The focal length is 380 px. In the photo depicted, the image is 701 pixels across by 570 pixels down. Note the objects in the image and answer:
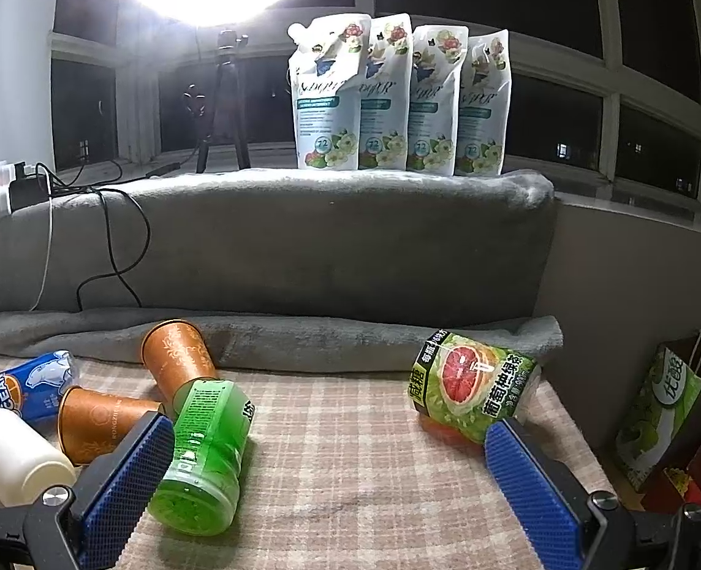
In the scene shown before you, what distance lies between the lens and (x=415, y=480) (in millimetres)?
267

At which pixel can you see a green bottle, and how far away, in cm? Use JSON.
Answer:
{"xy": [204, 456], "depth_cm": 21.2}

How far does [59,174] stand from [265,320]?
703 mm

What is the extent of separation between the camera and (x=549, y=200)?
1.239 feet

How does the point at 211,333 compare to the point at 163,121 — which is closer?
the point at 211,333

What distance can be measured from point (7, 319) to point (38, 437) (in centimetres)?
31.8

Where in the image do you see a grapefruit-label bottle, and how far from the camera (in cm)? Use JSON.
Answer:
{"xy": [470, 393], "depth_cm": 27.4}

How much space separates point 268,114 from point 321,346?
0.944m

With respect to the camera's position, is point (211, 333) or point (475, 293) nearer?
point (211, 333)

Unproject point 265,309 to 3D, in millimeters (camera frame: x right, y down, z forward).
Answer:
(-97, 28, 423)

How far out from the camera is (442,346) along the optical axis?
309 mm

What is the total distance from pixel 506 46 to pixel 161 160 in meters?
1.044

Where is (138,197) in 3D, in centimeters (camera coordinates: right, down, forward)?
(-23.6, -10.2, 36.9)

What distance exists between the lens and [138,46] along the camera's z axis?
0.883 metres

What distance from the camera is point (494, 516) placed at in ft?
0.750

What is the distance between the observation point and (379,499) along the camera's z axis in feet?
0.816

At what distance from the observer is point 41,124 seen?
21.75 inches

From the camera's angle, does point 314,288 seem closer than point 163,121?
Yes

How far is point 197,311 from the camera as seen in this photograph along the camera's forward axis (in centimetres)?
41.9
